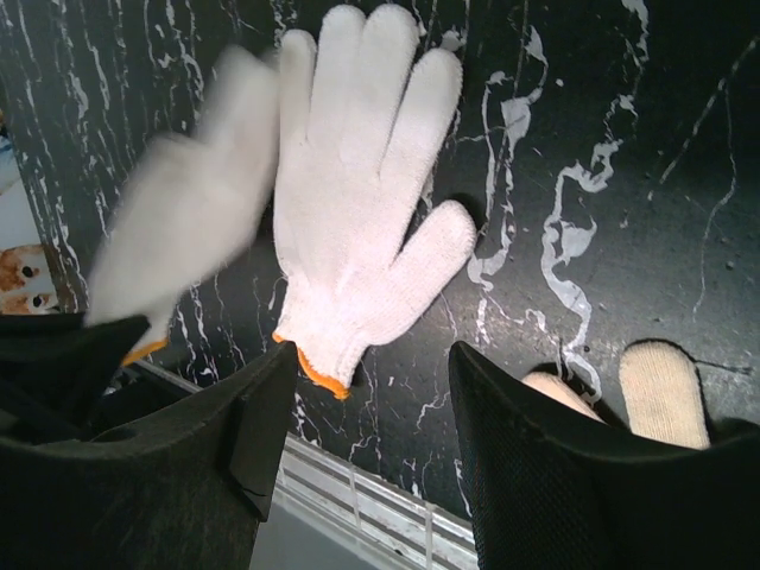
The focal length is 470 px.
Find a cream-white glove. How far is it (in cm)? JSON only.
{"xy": [196, 192], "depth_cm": 28.0}
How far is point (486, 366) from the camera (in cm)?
11.7
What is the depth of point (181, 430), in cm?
7.6
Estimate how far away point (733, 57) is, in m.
0.161
